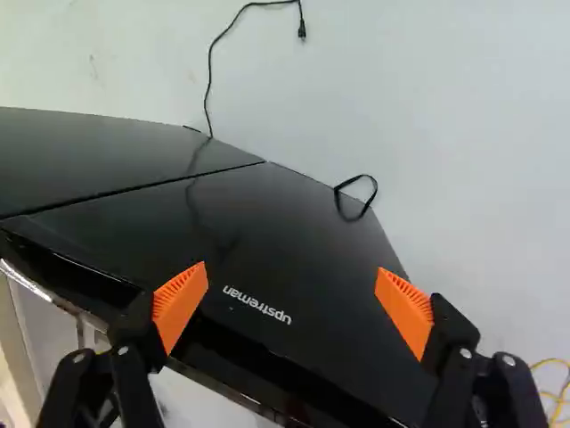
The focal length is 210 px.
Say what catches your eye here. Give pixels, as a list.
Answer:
- door [294,209]
- dark cable [210,71]

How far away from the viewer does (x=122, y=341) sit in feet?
0.329

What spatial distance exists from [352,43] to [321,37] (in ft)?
0.364

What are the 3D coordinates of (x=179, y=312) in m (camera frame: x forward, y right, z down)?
(0.135, -0.072, 0.056)

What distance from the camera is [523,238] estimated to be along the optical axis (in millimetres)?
784

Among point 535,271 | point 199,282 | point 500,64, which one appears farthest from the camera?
point 535,271

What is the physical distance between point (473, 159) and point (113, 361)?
40.47 inches

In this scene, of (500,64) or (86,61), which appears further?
(86,61)

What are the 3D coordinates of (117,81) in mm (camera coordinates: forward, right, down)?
(935, -791, -643)

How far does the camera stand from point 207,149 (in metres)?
0.672

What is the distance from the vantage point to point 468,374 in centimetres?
9.3

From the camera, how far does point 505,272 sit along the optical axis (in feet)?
2.733

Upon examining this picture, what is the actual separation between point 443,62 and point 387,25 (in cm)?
22.4

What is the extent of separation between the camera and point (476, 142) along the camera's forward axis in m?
0.735

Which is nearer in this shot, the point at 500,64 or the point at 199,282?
the point at 199,282

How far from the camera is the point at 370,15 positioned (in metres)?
0.688

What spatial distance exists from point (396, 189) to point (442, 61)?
43.9 centimetres

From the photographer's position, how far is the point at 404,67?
715 mm
